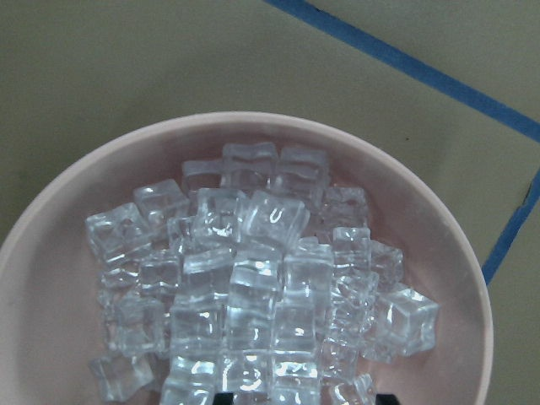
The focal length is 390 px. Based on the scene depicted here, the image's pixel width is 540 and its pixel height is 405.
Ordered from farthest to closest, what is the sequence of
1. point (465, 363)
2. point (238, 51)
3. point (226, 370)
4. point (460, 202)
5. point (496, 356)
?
point (496, 356) → point (460, 202) → point (238, 51) → point (226, 370) → point (465, 363)

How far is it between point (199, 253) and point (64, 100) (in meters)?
0.126

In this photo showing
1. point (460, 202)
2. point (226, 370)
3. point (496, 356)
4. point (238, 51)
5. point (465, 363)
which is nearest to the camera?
point (465, 363)

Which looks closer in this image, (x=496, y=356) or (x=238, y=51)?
(x=238, y=51)

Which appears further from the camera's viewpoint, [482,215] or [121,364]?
[482,215]

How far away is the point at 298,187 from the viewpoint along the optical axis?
178 millimetres

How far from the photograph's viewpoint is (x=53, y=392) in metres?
0.184

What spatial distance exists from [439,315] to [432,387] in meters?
0.035

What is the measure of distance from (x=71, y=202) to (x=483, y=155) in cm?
22.9

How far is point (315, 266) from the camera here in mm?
184

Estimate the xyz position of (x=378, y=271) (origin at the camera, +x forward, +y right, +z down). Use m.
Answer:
(0.195, 0.054, 0.035)

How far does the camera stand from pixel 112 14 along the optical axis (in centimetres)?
21.8

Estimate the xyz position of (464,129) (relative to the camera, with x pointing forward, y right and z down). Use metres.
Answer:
(0.237, 0.118, -0.044)

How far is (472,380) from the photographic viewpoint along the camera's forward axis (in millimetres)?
164

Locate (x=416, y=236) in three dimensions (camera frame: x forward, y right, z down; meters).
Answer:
(0.173, 0.064, 0.016)

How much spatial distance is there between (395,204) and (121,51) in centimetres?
17.2

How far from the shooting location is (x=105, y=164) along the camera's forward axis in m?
0.142

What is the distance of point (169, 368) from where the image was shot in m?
0.203

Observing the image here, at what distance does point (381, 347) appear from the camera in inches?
7.90

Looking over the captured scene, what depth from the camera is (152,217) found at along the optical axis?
19.2 cm

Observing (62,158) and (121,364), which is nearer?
(121,364)

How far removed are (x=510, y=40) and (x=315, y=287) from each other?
0.185 m

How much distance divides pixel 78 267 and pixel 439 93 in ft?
0.728
